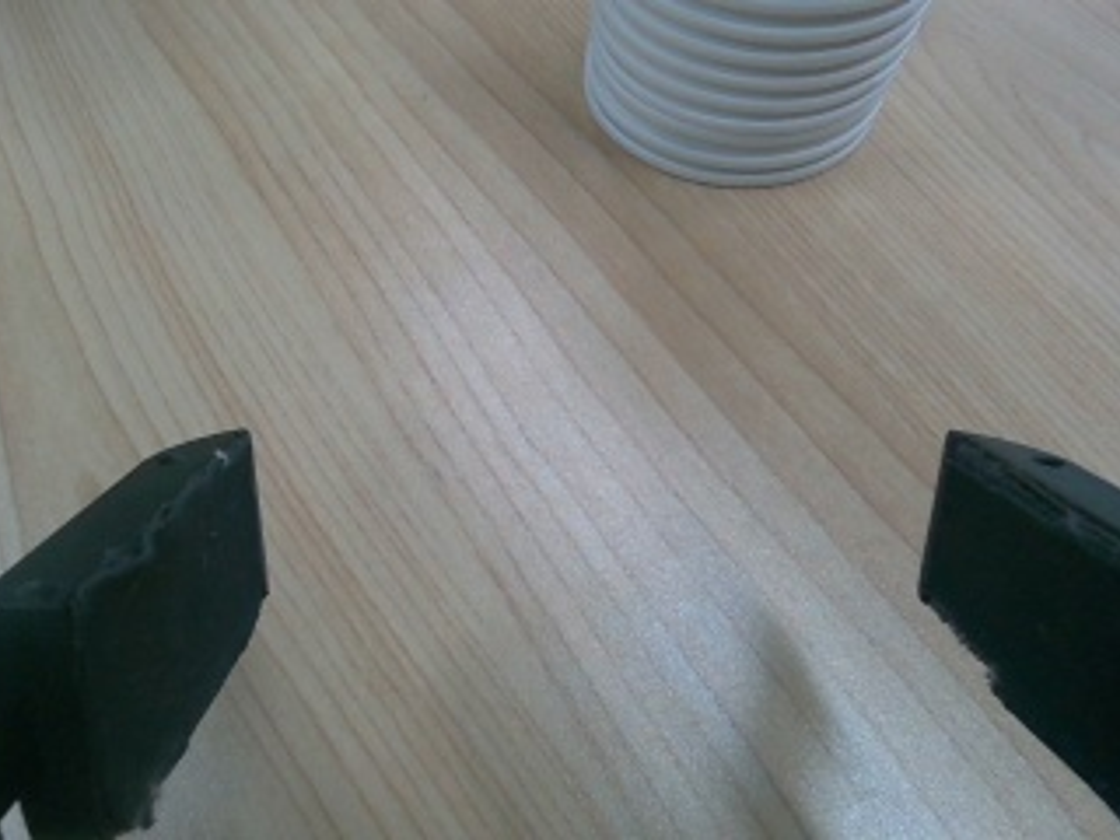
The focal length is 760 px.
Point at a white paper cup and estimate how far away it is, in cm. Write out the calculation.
Location: (740, 85)
Edges: (586, 92), (883, 92)
Size in the image = 883 - 586 = 297 px
Actual size ~ 6.6 cm
Depth = focal length * actual size / size in the image = 760 * 6.6 / 297 = 16.9 cm
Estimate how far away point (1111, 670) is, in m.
0.07
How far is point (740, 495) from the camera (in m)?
0.14
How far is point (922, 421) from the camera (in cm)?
14.6
